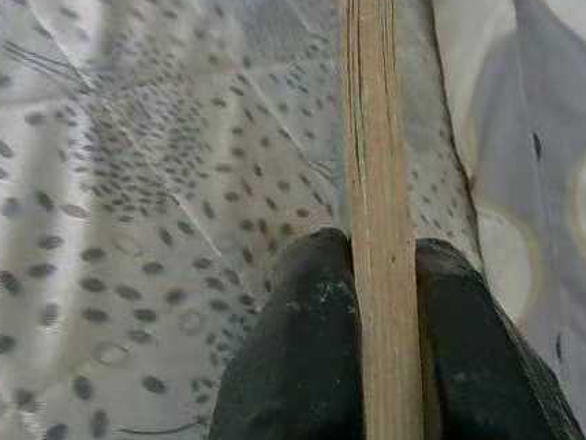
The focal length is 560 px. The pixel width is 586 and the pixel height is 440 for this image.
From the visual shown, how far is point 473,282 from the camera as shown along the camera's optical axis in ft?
0.259

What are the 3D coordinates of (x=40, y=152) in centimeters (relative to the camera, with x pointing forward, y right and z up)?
(21.9, -9.5, 2.6)

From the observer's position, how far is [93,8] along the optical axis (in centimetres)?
27.5

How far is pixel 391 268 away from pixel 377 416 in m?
0.020

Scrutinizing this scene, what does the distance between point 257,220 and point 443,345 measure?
0.685ft

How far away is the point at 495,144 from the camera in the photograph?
42.0cm

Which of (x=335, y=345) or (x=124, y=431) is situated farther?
(x=124, y=431)

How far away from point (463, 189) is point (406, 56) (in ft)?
0.458

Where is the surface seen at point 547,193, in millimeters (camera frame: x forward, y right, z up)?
(367, 173, 18)

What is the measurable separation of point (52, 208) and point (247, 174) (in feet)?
0.329

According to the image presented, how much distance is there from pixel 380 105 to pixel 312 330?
0.046 meters

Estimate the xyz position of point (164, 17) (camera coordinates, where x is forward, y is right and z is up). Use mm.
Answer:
(305, -68, 108)

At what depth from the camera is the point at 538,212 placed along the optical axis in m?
0.368

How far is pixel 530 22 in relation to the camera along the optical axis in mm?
437

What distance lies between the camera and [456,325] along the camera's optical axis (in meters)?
0.069

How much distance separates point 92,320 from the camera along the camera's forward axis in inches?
7.77

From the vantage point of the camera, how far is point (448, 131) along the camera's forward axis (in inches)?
19.18

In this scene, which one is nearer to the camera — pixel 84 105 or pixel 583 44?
pixel 84 105

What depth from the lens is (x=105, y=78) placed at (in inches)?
10.13

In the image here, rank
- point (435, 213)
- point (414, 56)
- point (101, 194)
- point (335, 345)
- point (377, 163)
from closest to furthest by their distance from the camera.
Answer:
point (335, 345)
point (377, 163)
point (101, 194)
point (435, 213)
point (414, 56)

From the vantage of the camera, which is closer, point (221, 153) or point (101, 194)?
point (101, 194)

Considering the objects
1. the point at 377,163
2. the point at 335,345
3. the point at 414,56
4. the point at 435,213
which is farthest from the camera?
the point at 414,56
